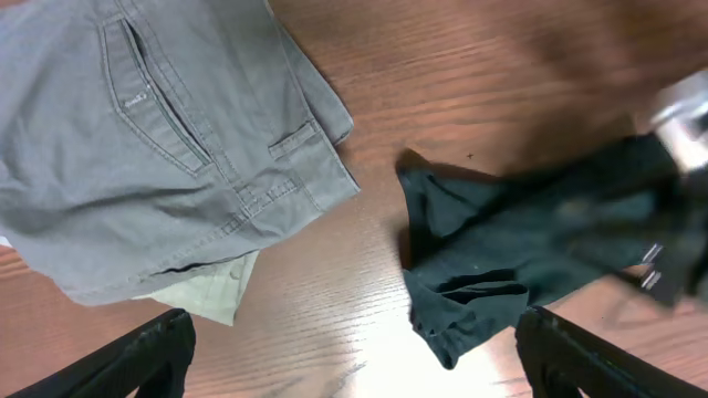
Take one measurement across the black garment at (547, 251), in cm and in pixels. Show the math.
Physical span ~ 16.9 cm
Opposite edges: (404, 272), (640, 238)
Span in pixels = sqrt((640 - 404)**2 + (272 - 238)**2) = 238 px
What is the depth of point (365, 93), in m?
0.36
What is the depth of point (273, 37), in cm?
28.2
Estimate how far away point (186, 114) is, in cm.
26.1
